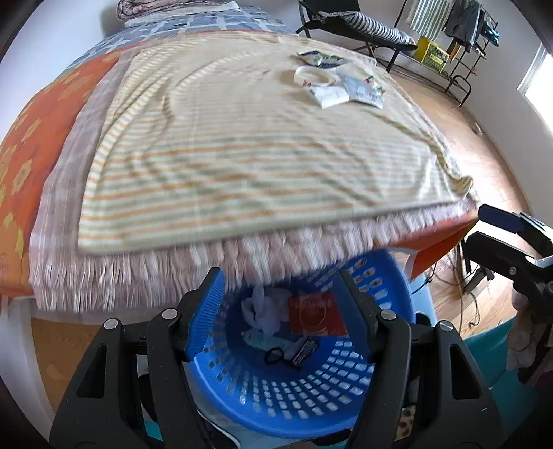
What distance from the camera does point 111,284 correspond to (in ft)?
0.38

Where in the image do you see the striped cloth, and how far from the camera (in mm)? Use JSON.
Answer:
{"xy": [242, 155], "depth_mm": 180}

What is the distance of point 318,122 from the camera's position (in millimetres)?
222

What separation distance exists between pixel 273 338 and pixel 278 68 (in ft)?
1.57

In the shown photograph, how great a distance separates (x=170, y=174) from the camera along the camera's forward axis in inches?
6.25

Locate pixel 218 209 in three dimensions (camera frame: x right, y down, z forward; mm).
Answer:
(-43, -7, 153)

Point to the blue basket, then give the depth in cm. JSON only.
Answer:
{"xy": [294, 390], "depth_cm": 24.4}

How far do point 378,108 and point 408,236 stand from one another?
8.53 inches

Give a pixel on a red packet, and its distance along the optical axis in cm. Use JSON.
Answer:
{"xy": [316, 312], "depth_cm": 33.6}

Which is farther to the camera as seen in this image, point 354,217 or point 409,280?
point 409,280

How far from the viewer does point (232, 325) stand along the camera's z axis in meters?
0.36

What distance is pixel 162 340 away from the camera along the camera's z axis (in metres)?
0.06

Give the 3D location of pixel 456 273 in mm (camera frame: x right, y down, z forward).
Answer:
(628, 192, 533)

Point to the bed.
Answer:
(52,138)

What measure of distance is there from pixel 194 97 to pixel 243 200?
15.4 centimetres

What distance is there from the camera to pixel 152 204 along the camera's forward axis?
144mm

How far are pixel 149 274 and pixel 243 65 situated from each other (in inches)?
12.09

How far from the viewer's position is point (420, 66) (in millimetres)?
1551

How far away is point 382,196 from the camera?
0.627 feet

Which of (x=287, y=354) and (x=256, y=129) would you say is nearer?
(x=256, y=129)

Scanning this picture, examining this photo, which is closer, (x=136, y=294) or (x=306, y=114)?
(x=136, y=294)
